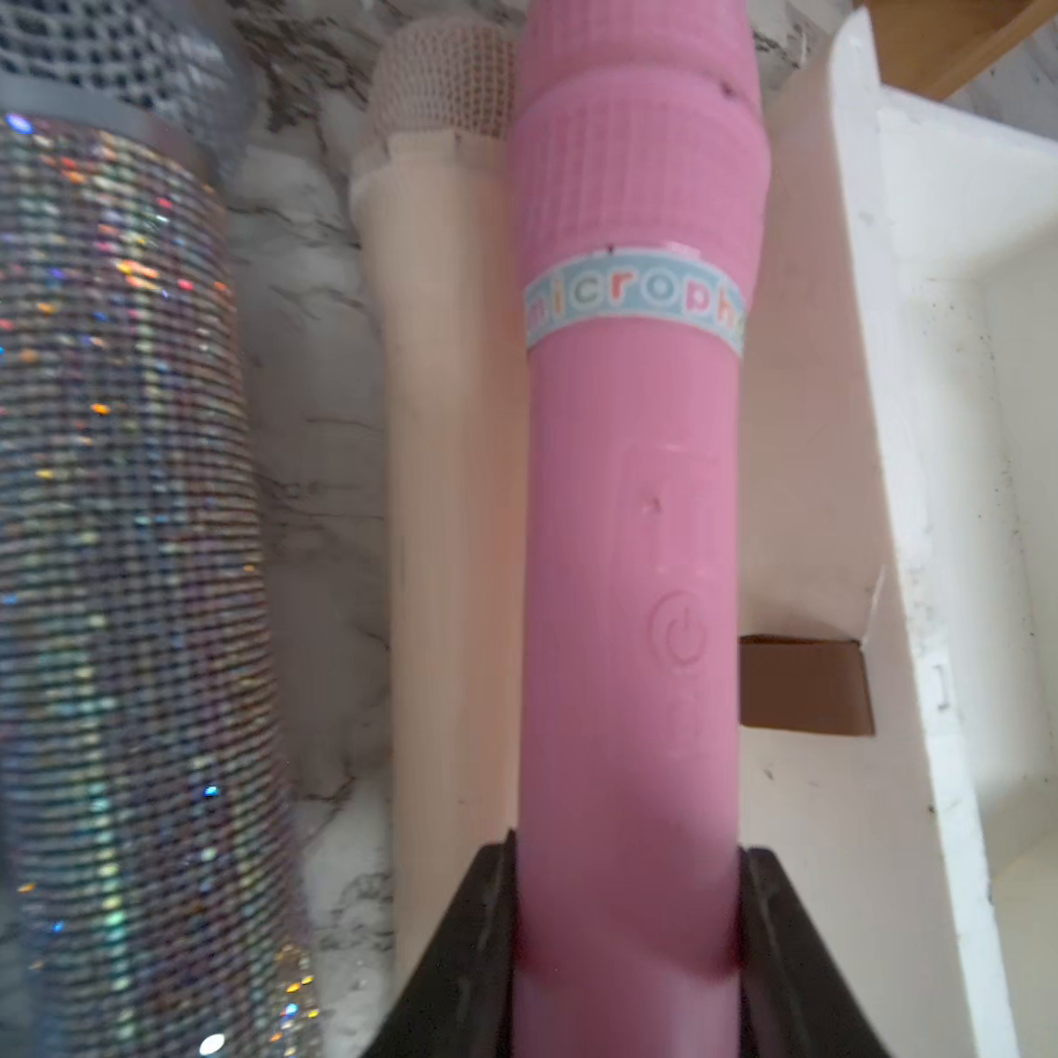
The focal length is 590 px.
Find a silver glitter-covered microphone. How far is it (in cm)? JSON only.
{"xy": [112, 551], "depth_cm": 9.0}
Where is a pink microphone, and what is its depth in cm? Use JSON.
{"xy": [629, 551], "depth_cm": 7.7}
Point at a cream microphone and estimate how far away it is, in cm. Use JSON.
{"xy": [445, 458], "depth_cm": 11.8}
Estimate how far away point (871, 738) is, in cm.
12.7
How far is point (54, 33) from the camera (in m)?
0.084
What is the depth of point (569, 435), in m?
0.080
